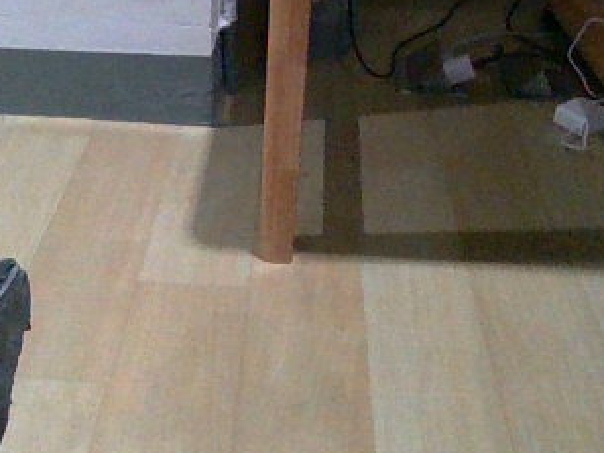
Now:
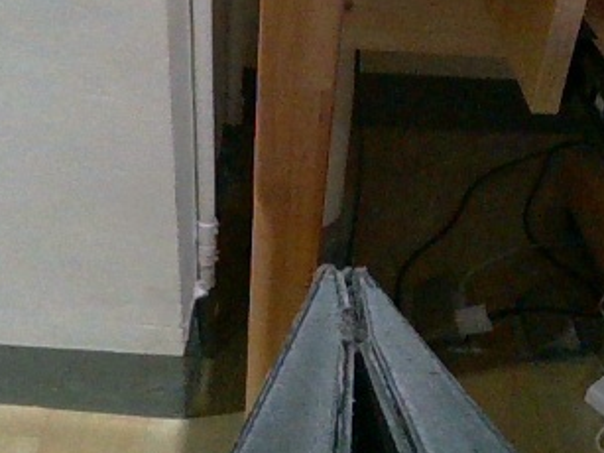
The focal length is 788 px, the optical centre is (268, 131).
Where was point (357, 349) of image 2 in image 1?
on the gripper
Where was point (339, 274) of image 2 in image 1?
on the gripper
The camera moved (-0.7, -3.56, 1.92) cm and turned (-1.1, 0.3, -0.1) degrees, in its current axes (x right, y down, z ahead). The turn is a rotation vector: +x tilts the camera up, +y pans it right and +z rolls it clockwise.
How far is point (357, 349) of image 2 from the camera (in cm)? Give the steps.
Same point in image 1: it moves with the camera, so can't triangulate
Depth by eye ≈ 8.1 cm
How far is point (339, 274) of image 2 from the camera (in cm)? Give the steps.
Same point in image 1: it moves with the camera, so can't triangulate
Depth by eye ≈ 9.6 cm
